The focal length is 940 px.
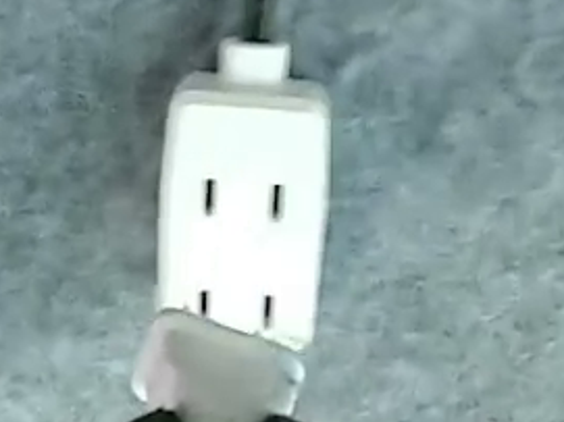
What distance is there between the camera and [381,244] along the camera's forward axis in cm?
21.2

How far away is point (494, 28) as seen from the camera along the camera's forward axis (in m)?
0.199

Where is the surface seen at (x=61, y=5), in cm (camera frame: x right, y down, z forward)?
(-4.2, -3.9, 18.3)

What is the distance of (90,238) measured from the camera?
0.661 feet

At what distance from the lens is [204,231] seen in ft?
0.592

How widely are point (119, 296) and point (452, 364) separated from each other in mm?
82

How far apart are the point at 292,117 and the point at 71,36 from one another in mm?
47

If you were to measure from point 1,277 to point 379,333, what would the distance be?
8.6 cm

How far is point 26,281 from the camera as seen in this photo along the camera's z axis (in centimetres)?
20.3

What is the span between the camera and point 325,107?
179 millimetres

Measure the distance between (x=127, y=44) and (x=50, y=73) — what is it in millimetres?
16

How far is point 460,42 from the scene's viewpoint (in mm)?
198

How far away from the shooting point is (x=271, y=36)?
19.1cm

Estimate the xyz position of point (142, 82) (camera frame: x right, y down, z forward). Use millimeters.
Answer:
(-28, -26, 191)

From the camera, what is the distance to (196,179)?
0.581ft

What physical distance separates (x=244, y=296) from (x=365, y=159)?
4.2cm

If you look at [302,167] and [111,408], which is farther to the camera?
[111,408]

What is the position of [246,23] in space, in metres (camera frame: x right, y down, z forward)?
(-0.007, -0.037, 0.189)
